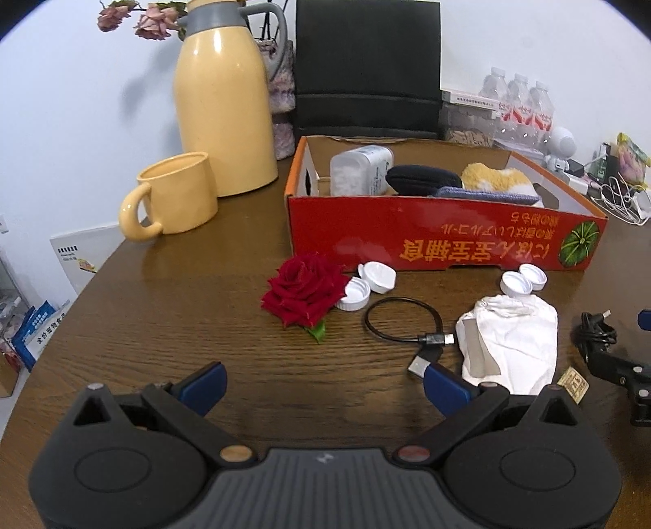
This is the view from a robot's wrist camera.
Measured across, the velvety red fabric rose at column 308, row 285 comes to 5.2 centimeters.
Of the two, the matching mug and the green pumpkin, the farther is the matching mug.
In camera coordinates, the velvety red fabric rose at column 308, row 285 has a depth of 19.6 centimeters.
